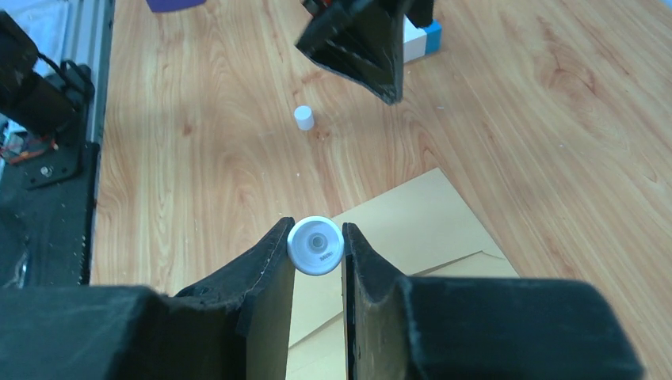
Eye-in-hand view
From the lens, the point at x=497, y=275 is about 11.5 inches away.
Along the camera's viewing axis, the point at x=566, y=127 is 13.6 inches out.
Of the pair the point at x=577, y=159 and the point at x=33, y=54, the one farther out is the point at x=33, y=54.
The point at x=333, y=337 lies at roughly 11.4 inches from the camera.
